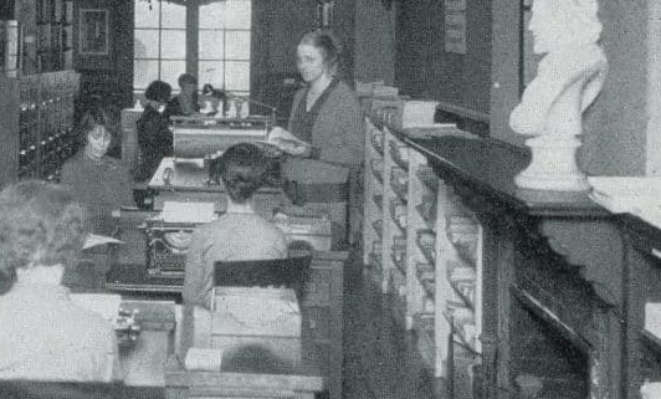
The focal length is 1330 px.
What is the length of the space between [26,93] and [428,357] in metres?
4.54

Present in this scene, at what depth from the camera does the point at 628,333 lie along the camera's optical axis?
3426 mm

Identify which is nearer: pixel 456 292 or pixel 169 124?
pixel 456 292

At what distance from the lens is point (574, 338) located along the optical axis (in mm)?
3694

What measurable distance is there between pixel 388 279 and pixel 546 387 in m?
5.16

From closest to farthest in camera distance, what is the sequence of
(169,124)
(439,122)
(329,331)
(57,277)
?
(57,277) → (329,331) → (439,122) → (169,124)

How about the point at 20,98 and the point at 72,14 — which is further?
the point at 72,14

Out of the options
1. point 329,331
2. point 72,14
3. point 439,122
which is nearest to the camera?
point 329,331

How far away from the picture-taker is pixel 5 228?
127 inches

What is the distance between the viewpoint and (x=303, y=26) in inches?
703

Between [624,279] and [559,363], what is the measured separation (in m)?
0.95

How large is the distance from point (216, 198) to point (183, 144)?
288cm

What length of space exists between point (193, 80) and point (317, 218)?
24.7 ft

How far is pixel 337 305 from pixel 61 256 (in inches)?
98.6

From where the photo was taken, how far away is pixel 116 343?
129 inches

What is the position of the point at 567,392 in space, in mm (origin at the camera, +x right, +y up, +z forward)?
(739, -603, 4259)

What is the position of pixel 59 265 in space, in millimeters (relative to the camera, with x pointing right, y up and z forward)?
(-662, -161, 3219)

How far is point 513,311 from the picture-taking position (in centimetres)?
431

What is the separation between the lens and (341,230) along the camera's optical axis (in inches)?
268

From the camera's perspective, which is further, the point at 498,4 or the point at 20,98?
the point at 20,98

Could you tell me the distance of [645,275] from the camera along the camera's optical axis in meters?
3.39

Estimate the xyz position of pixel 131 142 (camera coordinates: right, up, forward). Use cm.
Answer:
(-187, 54, 1241)

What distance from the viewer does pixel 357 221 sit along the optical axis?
38.6 feet
